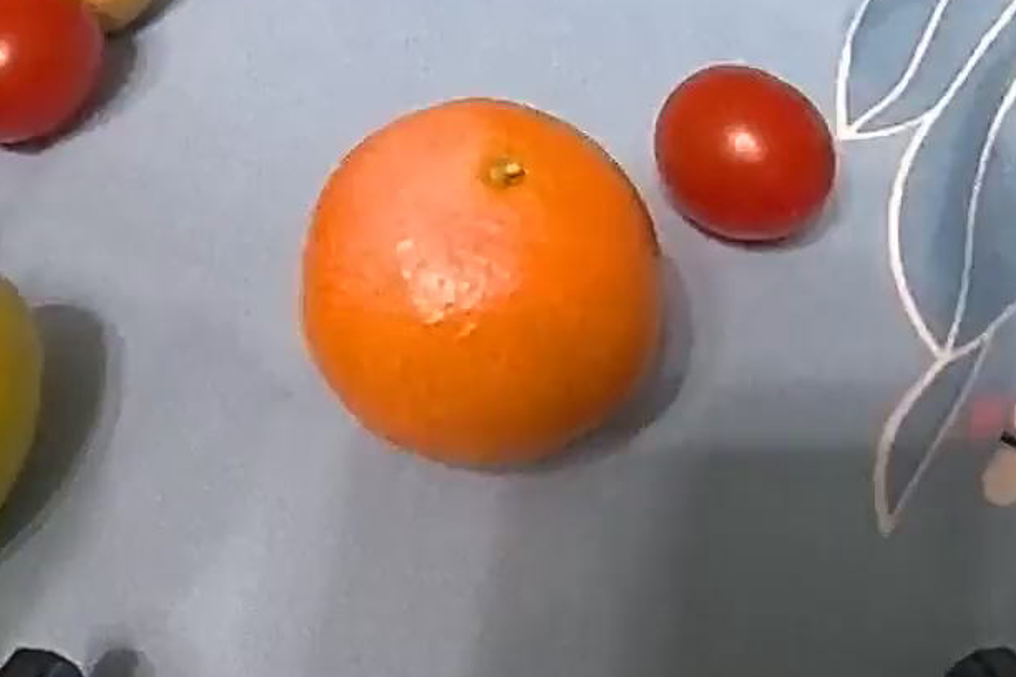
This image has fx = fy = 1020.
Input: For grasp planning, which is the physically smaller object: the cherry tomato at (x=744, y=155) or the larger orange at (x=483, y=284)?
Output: The cherry tomato.
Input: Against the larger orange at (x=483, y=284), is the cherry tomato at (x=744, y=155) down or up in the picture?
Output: Up.
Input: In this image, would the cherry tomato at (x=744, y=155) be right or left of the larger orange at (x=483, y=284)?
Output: Right.
